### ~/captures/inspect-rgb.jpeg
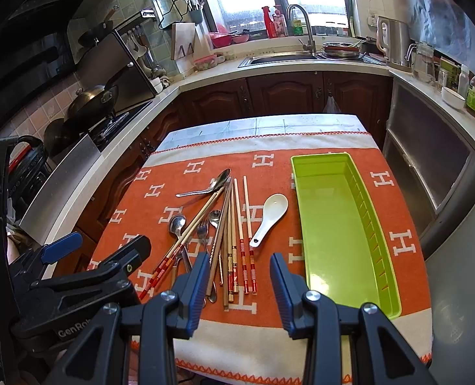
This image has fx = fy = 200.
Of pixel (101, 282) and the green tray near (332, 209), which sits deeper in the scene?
The green tray near (332, 209)

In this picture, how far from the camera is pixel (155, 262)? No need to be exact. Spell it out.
Three hundred twenty-two millimetres

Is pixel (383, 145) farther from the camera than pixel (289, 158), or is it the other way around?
Pixel (383, 145)

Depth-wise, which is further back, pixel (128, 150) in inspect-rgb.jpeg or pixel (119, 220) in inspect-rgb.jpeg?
Pixel (128, 150) in inspect-rgb.jpeg

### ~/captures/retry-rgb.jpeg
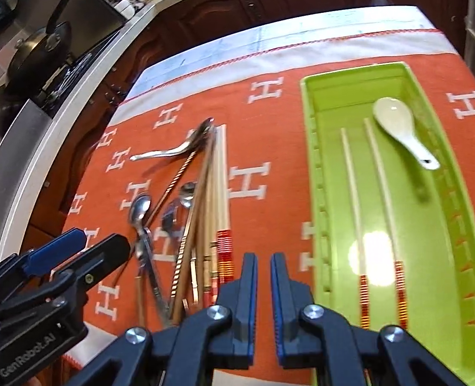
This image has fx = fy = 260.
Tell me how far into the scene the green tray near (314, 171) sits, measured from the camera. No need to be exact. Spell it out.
One hundred ninety-five millimetres

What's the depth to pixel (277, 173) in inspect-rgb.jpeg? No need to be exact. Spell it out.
Four hundred seven millimetres

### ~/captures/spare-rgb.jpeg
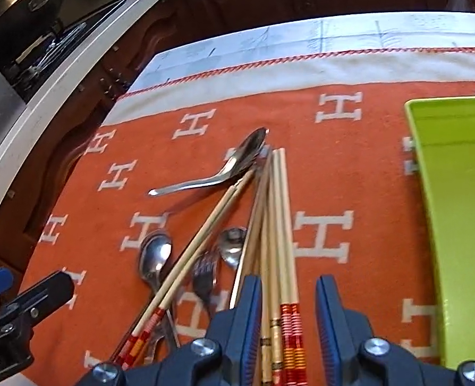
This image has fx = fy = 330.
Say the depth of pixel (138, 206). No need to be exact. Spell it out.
Three hundred forty-two millimetres

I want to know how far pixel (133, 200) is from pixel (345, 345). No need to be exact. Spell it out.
Three hundred eleven millimetres

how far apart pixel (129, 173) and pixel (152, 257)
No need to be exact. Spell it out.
One hundred forty-four millimetres

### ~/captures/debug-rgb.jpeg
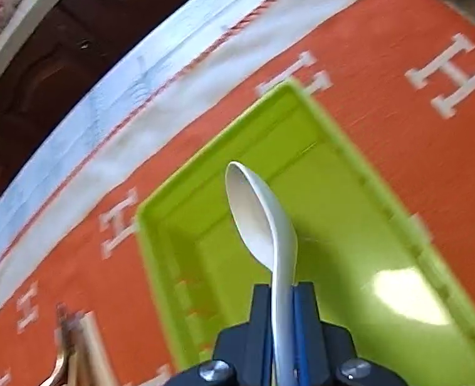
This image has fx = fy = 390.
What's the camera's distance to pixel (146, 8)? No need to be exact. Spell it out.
Seven hundred thirty-seven millimetres

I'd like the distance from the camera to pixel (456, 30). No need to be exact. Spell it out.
One hundred ninety-three millimetres

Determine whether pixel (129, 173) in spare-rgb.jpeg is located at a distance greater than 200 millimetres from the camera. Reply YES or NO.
YES

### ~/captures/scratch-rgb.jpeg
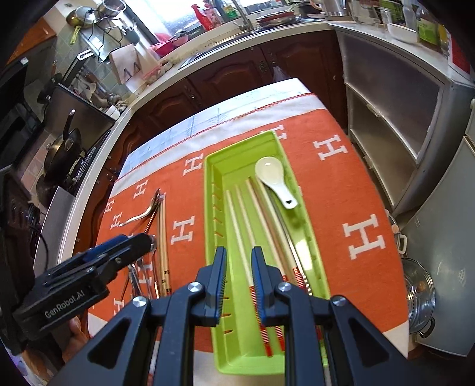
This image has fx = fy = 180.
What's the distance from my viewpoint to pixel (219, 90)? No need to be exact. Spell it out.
Seven hundred fifty-three millimetres

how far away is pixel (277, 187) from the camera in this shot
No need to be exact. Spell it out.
Two hundred twenty-nine millimetres

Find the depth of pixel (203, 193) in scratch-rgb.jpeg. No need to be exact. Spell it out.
Three hundred fourteen millimetres

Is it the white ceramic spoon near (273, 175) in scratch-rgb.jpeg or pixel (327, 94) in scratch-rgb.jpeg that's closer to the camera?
The white ceramic spoon near (273, 175) in scratch-rgb.jpeg

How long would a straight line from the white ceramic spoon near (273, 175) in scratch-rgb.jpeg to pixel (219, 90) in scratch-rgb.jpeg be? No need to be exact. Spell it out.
Seven hundred thirty-one millimetres

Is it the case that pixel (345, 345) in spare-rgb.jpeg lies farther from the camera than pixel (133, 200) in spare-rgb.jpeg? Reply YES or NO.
NO

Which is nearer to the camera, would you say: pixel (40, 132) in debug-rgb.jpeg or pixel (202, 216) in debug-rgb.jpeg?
Pixel (202, 216) in debug-rgb.jpeg

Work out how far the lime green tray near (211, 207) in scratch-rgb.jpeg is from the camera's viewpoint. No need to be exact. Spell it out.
Two hundred forty millimetres

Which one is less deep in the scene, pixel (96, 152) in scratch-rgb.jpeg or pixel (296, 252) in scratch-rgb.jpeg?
Pixel (296, 252) in scratch-rgb.jpeg

